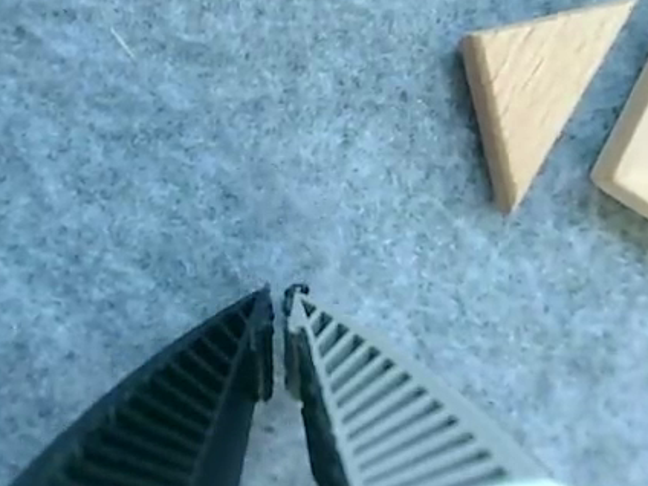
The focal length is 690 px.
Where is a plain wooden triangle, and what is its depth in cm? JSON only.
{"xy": [532, 69], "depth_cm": 12.7}
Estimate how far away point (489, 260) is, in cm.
13.5
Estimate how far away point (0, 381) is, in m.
0.121
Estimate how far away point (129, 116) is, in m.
0.124
